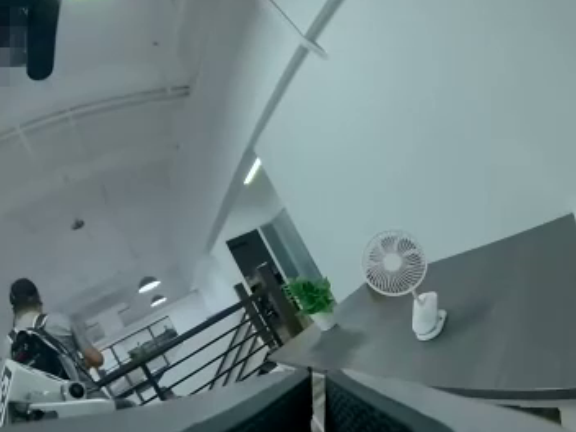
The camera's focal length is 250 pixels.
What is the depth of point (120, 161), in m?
2.957
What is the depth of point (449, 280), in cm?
85.6
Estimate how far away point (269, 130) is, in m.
1.750
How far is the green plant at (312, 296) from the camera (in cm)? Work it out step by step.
Physical size ~ 20.0 cm
Edges: (288, 296), (333, 296)
Size in pixels = 333 - 288 = 45 px
Depth = focal length * physical size / size in pixels = 250 * 20.0 / 45 = 111.1 cm
